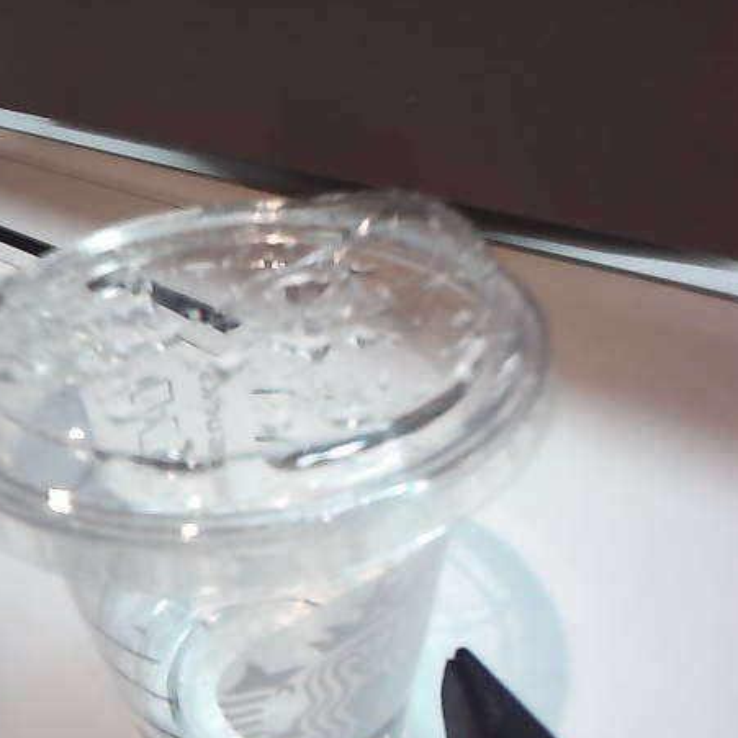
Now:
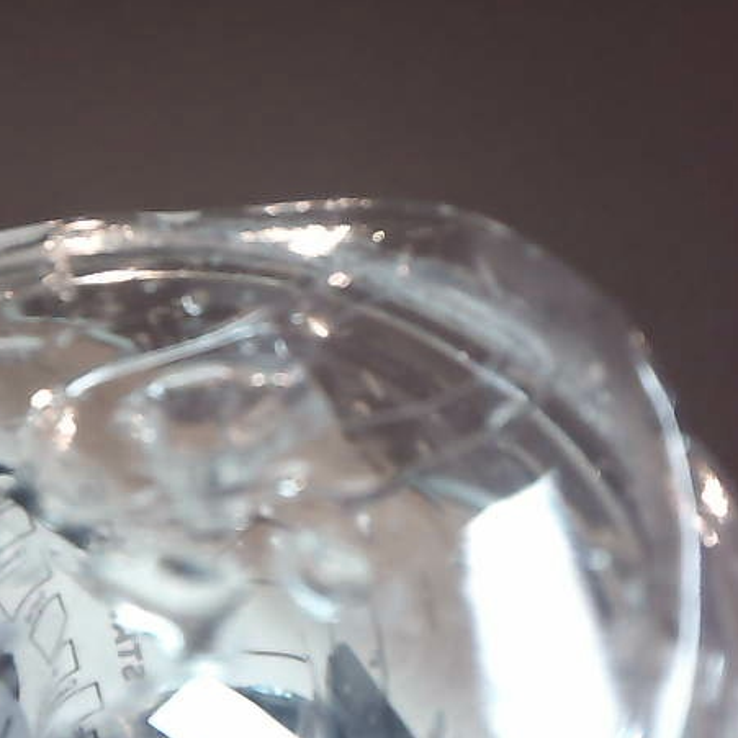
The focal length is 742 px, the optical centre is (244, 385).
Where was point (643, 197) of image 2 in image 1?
out of view
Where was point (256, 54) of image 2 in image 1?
out of view
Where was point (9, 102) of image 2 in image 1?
out of view
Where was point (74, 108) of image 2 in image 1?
out of view
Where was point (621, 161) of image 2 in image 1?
out of view
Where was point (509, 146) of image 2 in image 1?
out of view
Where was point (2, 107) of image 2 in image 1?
out of view
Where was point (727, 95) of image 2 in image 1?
out of view
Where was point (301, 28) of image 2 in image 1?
out of view
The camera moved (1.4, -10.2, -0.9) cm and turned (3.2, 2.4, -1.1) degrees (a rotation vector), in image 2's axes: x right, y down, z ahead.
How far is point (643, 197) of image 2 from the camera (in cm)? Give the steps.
Match in image 1: out of view, so can't triangulate
Estimated depth ≈ 25.2 cm
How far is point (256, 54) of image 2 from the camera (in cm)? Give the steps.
Match in image 1: out of view, so can't triangulate
Estimated depth ≈ 33.0 cm
